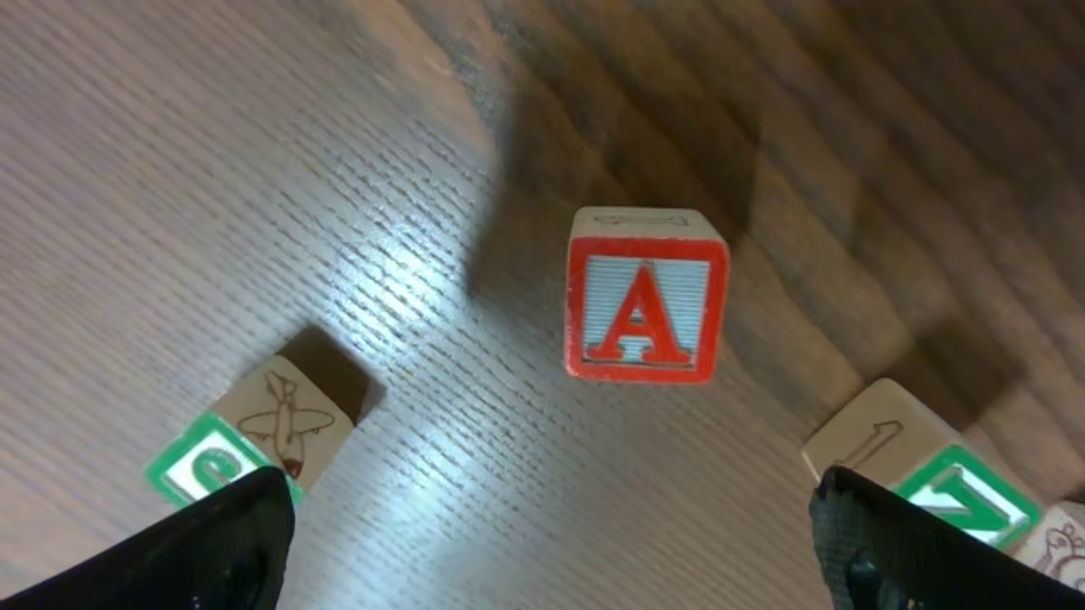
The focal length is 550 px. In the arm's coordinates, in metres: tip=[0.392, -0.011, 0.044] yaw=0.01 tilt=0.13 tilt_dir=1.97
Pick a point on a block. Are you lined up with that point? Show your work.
Block: at (650, 260)
Going straight down, the gripper lands at: (553, 366)
Gap right in the image ≈ 0.018 m
Gap up in the image ≈ 0.038 m
Image right, in the arm's axes = (cos(yaw), sin(yaw)) = (cos(0.01), sin(0.01)) = (1.000, 0.010)
Image up, in the arm's axes = (-sin(yaw), cos(yaw)) = (-0.010, 1.000)
Move = gap right · image right + gap up · image up = 0.018 · (1.000, 0.010) + 0.038 · (-0.010, 1.000) = (0.018, 0.038) m
New position = tip + move = (0.392, -0.011) + (0.018, 0.038) = (0.410, 0.027) m
Distance to move = √(0.018² + 0.038²) = 0.042 m
Lined up (within 0.02 m)? 0.042 ≥ 0.02, so no
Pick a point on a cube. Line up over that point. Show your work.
Cube: at (277, 424)
Going straight down, the gripper lands at: (553, 366)
Gap right in the image ≈ -0.068 m
Gap up in the image ≈ -0.009 m
Image right, in the arm's axes = (cos(yaw), sin(yaw)) = (cos(0.01), sin(0.01)) = (1.000, 0.010)
Image up, in the arm's axes = (-sin(yaw), cos(yaw)) = (-0.010, 1.000)
Move = gap right · image right + gap up · image up = -0.068 · (1.000, 0.010) + (-0.009) · (-0.010, 1.000) = (-0.068, -0.010) m
New position = tip + move = (0.392, -0.011) + (-0.068, -0.010) = (0.324, -0.021) m
Distance to move = √((-0.068)² + (-0.010)²) = 0.069 m
Lined up already (within 0.02 m)? 0.069 ≥ 0.02, so no
